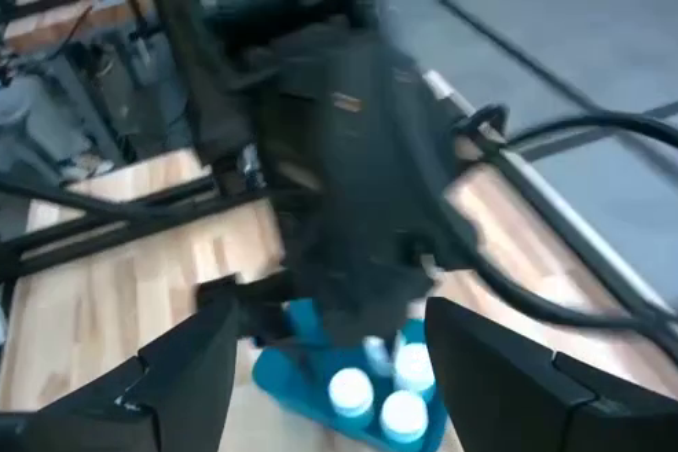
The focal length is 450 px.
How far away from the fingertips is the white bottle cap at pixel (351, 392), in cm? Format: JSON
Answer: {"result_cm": 32.3}
